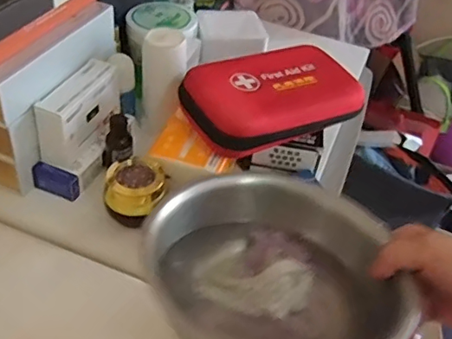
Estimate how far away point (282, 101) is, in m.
0.60
